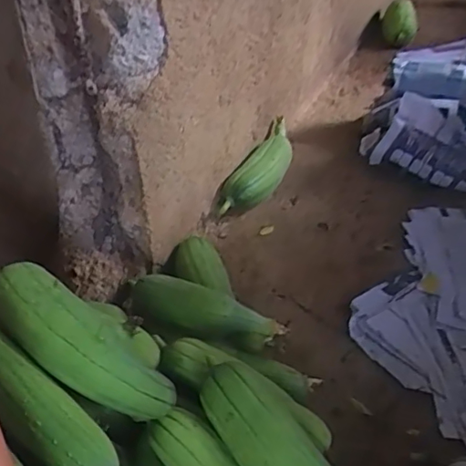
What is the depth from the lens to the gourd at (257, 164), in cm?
82.9
